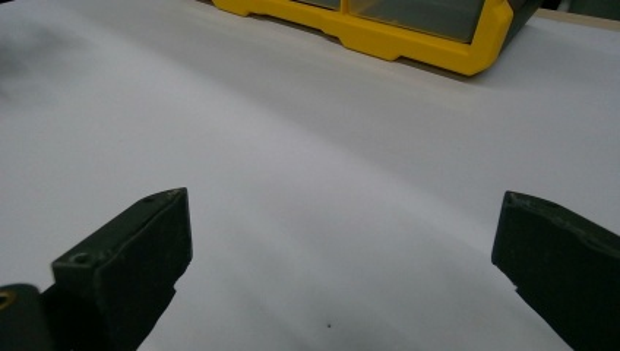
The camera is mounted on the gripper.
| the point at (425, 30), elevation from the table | 27 mm |
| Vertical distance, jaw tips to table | 52 mm |
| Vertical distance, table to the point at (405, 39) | 22 mm |
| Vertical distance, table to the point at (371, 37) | 17 mm |
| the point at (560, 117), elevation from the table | 0 mm |
